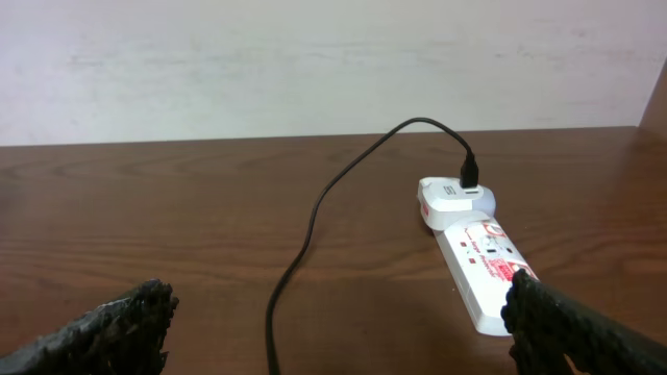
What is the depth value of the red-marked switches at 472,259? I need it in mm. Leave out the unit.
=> 303
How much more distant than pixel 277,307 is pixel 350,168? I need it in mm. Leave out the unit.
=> 185
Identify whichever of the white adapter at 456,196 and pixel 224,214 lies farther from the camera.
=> pixel 224,214
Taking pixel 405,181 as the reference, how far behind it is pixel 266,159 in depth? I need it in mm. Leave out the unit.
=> 76
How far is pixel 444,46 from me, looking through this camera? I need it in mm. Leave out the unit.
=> 542
